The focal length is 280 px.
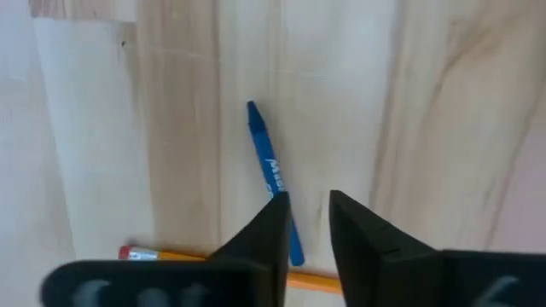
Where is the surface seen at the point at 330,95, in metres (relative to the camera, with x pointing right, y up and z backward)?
(0.025, 0.029, -0.131)

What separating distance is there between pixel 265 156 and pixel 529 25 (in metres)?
0.134

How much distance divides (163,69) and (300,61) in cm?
6.2

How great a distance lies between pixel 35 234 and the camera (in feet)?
0.483

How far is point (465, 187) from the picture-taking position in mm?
147

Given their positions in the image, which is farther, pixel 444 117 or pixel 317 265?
pixel 317 265

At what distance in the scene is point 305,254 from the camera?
15.6cm

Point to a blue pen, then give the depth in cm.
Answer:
[272, 166], 13.7 cm

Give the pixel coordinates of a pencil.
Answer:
[162,254]

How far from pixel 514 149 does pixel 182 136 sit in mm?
168

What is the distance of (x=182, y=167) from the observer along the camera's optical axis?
139 millimetres

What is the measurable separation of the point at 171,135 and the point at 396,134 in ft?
0.362

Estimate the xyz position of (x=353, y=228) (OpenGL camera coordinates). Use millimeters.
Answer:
(20, -19, -71)

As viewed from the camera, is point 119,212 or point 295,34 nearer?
point 295,34

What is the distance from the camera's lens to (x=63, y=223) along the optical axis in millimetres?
146

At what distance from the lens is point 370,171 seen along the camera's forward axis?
0.143 metres

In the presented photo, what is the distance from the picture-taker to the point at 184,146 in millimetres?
136

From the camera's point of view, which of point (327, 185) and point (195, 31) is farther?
point (327, 185)

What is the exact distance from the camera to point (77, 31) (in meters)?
0.119
